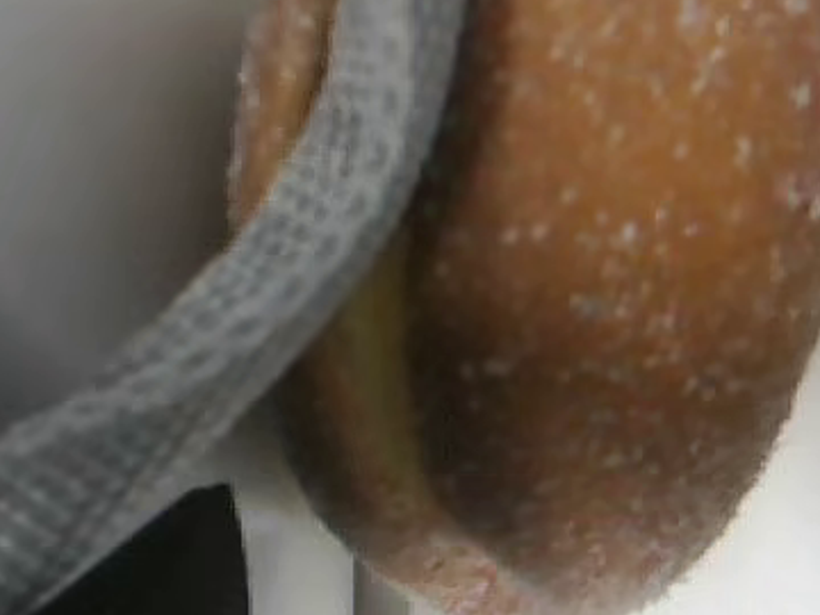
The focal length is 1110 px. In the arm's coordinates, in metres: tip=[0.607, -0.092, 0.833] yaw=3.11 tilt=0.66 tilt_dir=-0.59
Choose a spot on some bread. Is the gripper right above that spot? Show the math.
Bread: pixel (536, 415)
Where the gripper would land: (564, 557)
Offset right in the image ≈ 0.006 m (measured in the arm's xy plane; from this camera angle, the point appears left of the landing spot)
Offset up in the image ≈ 0.018 m
Image right, in the arm's axes = (cos(yaw), sin(yaw)) = (cos(3.11), sin(3.11)) = (-1.000, 0.032)
Image up, in the arm's axes = (-sin(yaw), cos(yaw)) = (-0.032, -1.000)
Move = offset right × image right + offset up × image up = 0.006 × (-1.000, 0.032) + 0.018 × (-0.032, -1.000) = (-0.007, -0.018) m
Goal = tip + move = (0.607, -0.092) + (-0.007, -0.018) = (0.600, -0.110) m
Length of the move = √((-0.007)² + (-0.018)²) = 0.019 m
Lined up (within 0.02 m)? 0.019 < 0.02, so yes
